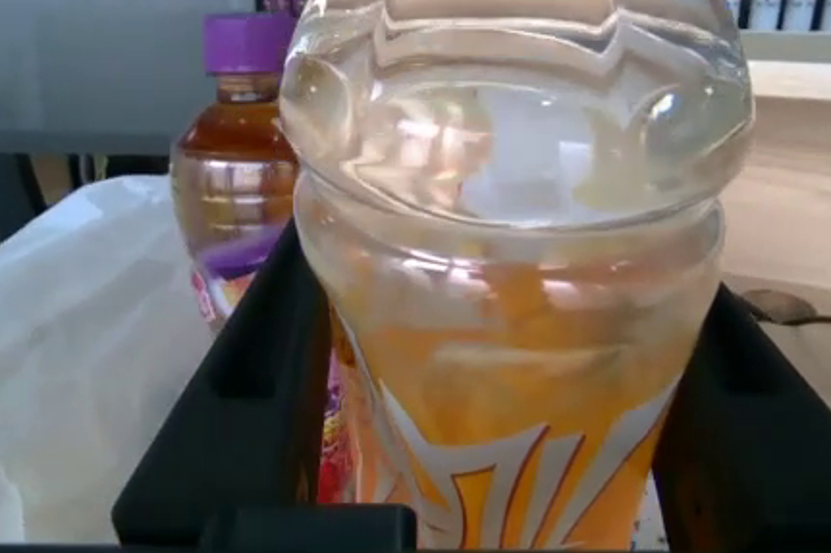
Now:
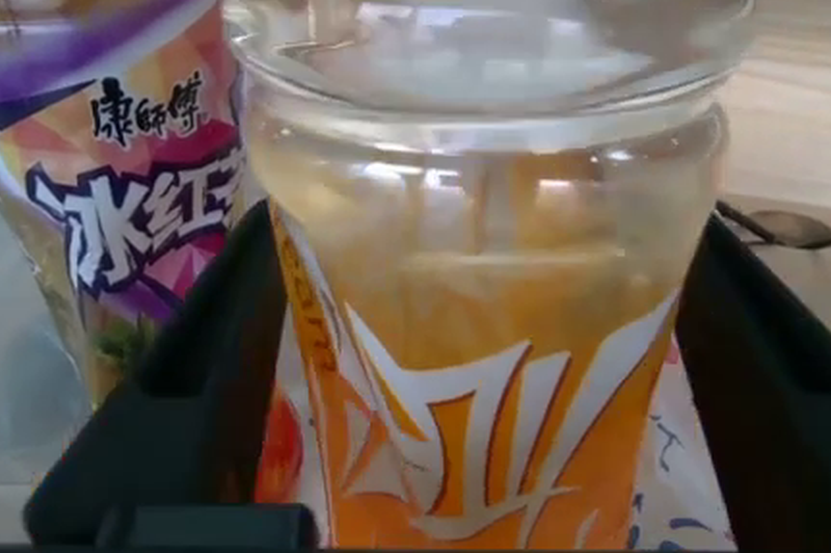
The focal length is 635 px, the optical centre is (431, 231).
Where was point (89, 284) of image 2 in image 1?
hidden
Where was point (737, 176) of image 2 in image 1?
[739, 260]
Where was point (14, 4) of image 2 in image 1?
[238, 215]
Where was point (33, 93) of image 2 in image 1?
[248, 263]
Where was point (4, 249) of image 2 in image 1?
[166, 335]
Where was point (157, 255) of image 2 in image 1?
hidden
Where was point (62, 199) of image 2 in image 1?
hidden
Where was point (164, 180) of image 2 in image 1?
hidden
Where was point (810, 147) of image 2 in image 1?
[792, 236]
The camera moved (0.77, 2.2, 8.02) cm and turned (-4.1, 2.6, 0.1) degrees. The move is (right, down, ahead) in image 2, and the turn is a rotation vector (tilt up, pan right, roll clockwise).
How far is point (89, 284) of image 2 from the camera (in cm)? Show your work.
Same point in image 1: hidden, so can't triangulate
Depth by eye ≈ 14.0 cm
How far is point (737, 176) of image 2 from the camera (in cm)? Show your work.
Same point in image 1: (739, 260)
Lens distortion: small
With the camera's turn undone = (739, 260) rotated by (4.1, -2.6, -0.1) degrees = (704, 214)
Disparity in y = 214 − 176 = 38 px
Pixels from centre = 214 − 231 = -17 px
Depth = (focal length × move down − pixels from centre × move ahead) ÷ disparity = (635 × 2.2 − (-17) × 8.02) ÷ 38 = (1397 − (-136.34)) ÷ 38 = 1533.34 ÷ 38 = 40.4 cm
